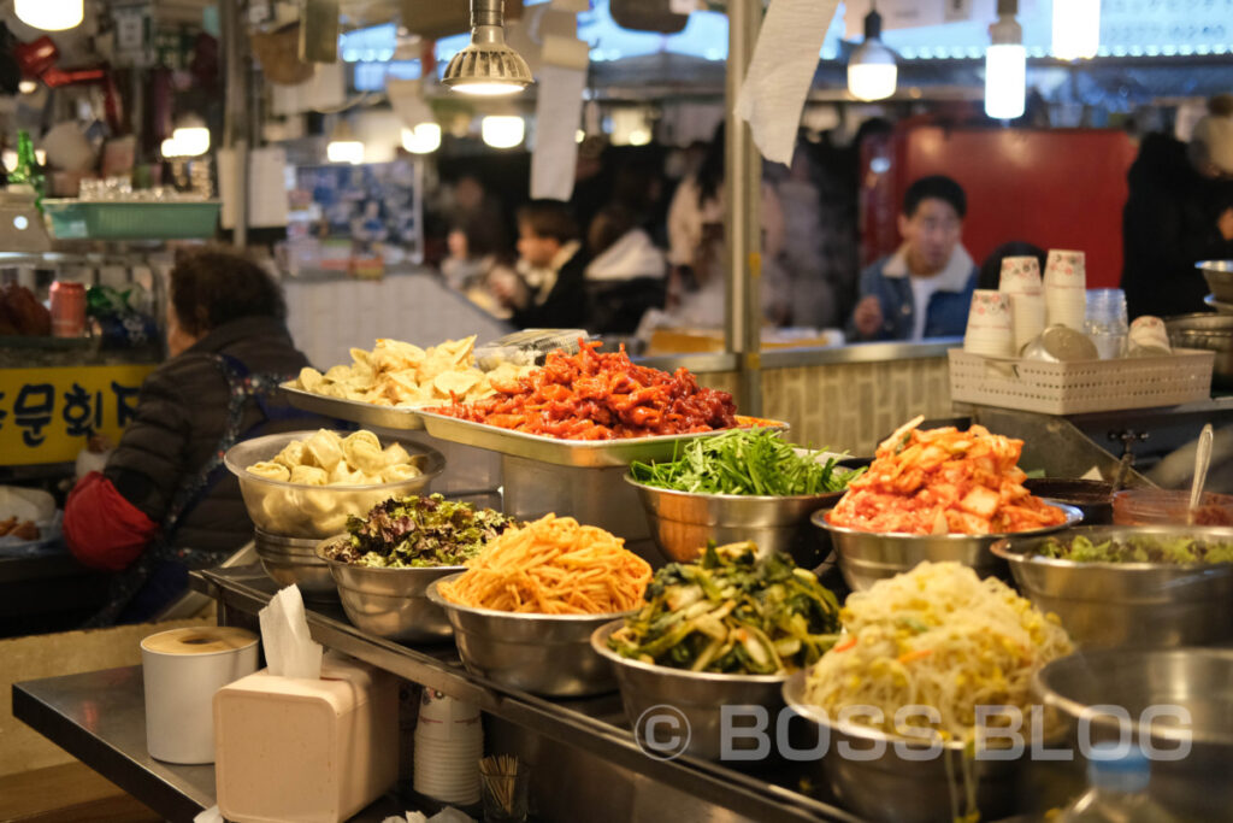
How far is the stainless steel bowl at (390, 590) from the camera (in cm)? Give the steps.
Edge pixels: (319, 544), (451, 636)
True size ≈ 30.7 cm
Apparent size = sqrt((451 - 319)^2 + (636 - 544)^2) = 161 px
Focal length ≈ 1250 px
Depth = focal length * true size / apparent size = 1250 * 30.7 / 161 = 238.4 cm
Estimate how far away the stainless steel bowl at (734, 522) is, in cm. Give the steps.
Edge pixels: (626, 477), (843, 492)
True size ≈ 39.4 cm
Apparent size = sqrt((843 - 626)^2 + (492 - 477)^2) = 218 px
Depth = focal length * true size / apparent size = 1250 * 39.4 / 218 = 225.9 cm
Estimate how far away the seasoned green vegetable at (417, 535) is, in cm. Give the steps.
Edge pixels: (318, 550), (516, 521)
True size ≈ 39.9 cm
Apparent size = sqrt((516 - 318)^2 + (550 - 521)^2) = 200 px
Depth = focal length * true size / apparent size = 1250 * 39.9 / 200 = 249.4 cm
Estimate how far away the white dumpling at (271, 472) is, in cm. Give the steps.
Edge pixels: (246, 467), (290, 477)
True size ≈ 10.3 cm
Apparent size = sqrt((290 - 246)^2 + (477 - 467)^2) = 45 px
Depth = focal length * true size / apparent size = 1250 * 10.3 / 45 = 286.1 cm
